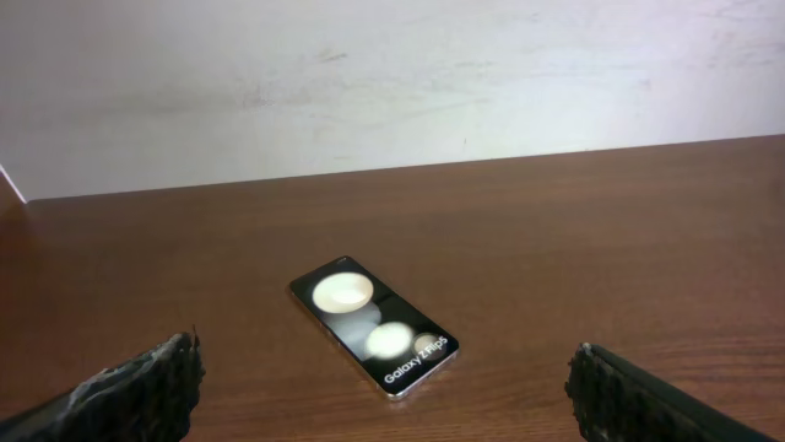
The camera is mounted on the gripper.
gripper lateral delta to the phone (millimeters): 3 to the right
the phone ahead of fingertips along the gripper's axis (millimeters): 169
